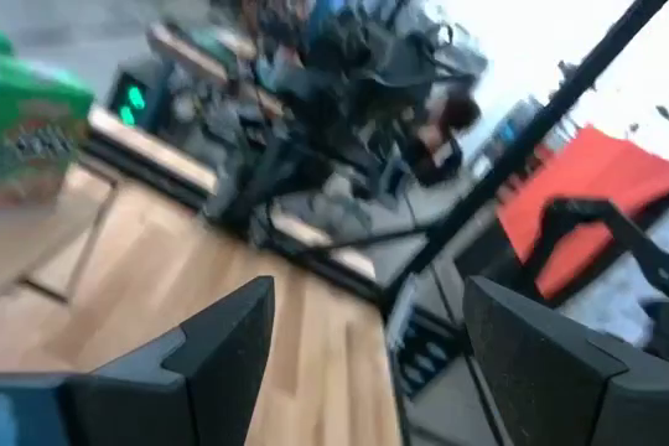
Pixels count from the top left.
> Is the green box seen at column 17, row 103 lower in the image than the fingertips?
no
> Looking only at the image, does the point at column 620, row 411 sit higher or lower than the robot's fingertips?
lower
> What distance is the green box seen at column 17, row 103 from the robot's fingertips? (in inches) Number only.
12
